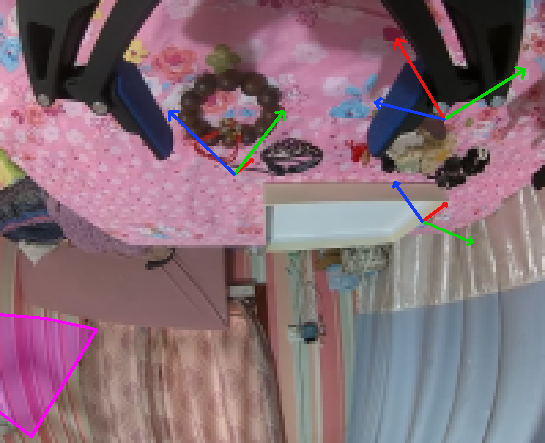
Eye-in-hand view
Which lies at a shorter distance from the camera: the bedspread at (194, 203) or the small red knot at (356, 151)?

The small red knot.

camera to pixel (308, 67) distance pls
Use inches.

6.3 inches.

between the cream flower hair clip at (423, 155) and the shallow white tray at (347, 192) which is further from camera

The shallow white tray.

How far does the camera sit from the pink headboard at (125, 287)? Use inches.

47.6 inches.

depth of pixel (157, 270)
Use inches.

48.9 inches.

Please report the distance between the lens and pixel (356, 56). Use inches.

5.8 inches.

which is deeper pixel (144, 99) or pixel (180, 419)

Pixel (180, 419).

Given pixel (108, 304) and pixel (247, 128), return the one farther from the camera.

Pixel (108, 304).

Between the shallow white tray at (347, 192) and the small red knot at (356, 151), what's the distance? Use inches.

3.2 inches.

